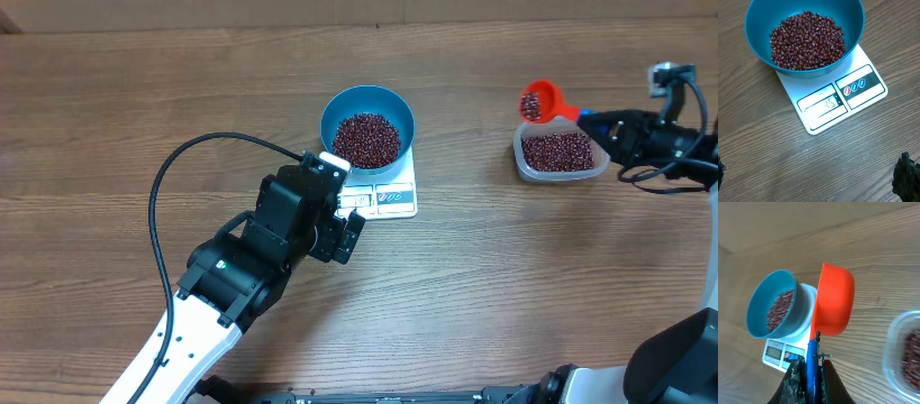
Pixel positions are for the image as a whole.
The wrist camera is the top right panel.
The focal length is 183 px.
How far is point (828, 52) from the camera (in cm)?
28.7
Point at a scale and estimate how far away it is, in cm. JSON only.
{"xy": [855, 90], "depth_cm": 30.5}
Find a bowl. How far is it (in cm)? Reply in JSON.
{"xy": [757, 28], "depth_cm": 28.0}
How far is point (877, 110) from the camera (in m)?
0.310
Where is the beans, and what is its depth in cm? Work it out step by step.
Position in the image: (808, 39)
Opposite edges: (771, 44), (842, 36)
Size in the image = √((842 - 771)² + (44 - 36)²) = 71 px
True size ≈ 12.0 cm
Depth = focal length × true size / size in the image = 183 × 12.0 / 71 = 30.9 cm
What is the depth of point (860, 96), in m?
0.303
